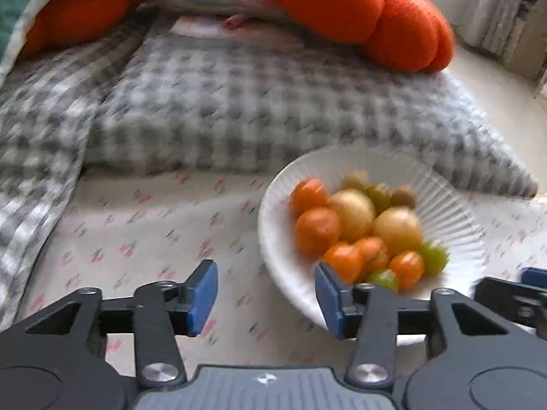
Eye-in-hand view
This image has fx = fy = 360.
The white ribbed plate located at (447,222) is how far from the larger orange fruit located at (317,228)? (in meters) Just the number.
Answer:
0.15
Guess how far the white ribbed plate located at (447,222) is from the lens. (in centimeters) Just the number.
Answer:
32
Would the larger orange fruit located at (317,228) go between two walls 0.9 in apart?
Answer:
no
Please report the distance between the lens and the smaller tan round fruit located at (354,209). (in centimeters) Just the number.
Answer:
30
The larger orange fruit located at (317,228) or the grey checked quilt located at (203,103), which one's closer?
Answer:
larger orange fruit
